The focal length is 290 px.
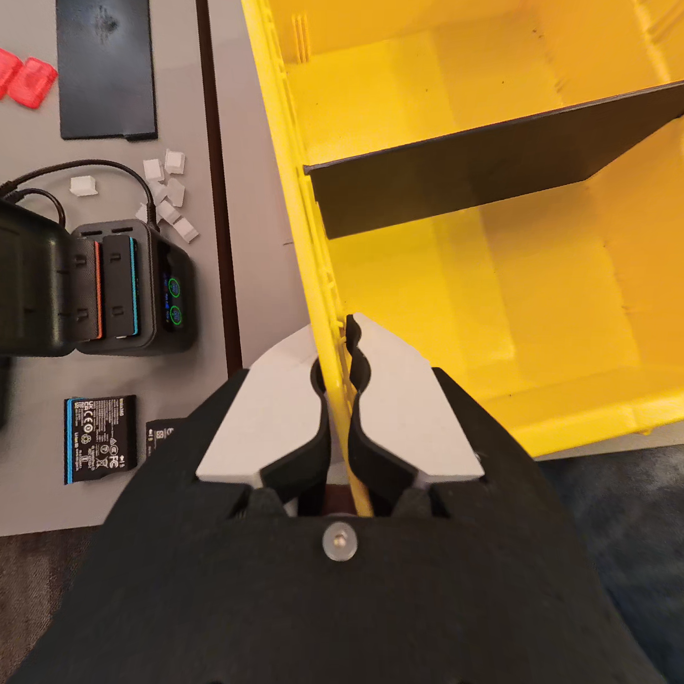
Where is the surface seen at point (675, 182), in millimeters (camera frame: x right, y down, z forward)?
(178, -86, 154)

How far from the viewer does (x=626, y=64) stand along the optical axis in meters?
0.16

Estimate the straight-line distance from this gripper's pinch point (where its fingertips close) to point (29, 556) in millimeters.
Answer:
1316

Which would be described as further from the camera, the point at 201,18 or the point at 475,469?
the point at 201,18

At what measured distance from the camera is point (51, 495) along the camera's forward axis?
7.90 inches

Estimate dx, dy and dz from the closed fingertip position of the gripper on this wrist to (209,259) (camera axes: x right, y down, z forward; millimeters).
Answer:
(-99, -51, 71)

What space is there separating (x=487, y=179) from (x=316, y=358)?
0.15m

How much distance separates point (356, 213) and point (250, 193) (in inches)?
3.46

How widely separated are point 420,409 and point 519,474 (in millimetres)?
26

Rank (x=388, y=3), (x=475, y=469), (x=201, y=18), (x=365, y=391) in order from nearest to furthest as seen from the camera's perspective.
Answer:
(x=475, y=469)
(x=365, y=391)
(x=388, y=3)
(x=201, y=18)

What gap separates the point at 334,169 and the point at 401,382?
0.10m

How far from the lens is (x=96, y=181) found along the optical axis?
218 mm

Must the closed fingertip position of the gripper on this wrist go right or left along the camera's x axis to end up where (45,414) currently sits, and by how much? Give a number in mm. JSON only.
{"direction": "left", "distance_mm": 213}

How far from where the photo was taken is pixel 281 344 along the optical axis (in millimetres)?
105

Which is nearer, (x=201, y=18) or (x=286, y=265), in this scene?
(x=286, y=265)

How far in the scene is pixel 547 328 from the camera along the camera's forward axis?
7.56 inches

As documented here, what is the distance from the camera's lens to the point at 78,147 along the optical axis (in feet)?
0.72

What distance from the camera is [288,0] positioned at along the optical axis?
6.70 inches

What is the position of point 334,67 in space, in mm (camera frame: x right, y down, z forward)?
(-5, -196, 205)

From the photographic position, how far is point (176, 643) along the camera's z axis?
3.9cm

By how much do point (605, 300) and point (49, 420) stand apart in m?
0.39

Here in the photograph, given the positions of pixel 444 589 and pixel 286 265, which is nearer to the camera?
pixel 444 589

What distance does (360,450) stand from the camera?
7.0 cm

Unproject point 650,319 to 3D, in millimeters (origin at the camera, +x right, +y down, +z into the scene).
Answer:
(189, -14, 176)

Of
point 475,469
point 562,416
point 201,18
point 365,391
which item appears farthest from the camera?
point 201,18

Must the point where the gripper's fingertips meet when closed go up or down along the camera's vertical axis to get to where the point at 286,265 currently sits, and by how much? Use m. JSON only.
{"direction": "up", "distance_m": 0.043}

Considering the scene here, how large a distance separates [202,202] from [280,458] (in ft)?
0.72
